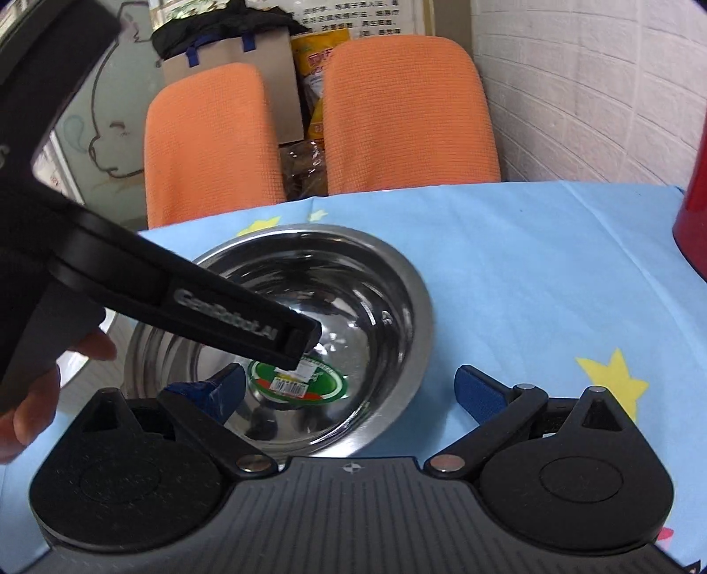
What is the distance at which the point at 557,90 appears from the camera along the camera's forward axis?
503mm

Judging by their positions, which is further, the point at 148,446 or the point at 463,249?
the point at 463,249

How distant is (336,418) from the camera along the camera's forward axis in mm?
132

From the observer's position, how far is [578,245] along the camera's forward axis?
0.215m

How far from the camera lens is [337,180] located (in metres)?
0.689

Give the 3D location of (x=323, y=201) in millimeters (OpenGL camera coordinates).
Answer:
(-29, 79, -300)

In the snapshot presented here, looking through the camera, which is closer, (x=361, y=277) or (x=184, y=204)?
(x=361, y=277)

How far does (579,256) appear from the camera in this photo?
20.7 cm

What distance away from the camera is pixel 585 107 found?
1.431 feet

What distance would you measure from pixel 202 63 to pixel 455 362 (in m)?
1.045

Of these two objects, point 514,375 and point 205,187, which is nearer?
point 514,375

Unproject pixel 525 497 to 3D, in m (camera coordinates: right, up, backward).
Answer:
(0.029, -0.036, -0.042)

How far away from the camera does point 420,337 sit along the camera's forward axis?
124 millimetres

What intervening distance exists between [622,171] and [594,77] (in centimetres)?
18.0

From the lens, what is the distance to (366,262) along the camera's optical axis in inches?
6.58

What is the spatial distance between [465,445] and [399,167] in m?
0.693

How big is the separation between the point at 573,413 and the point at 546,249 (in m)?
0.181

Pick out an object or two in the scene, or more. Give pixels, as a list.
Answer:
- white bowl (71,364)
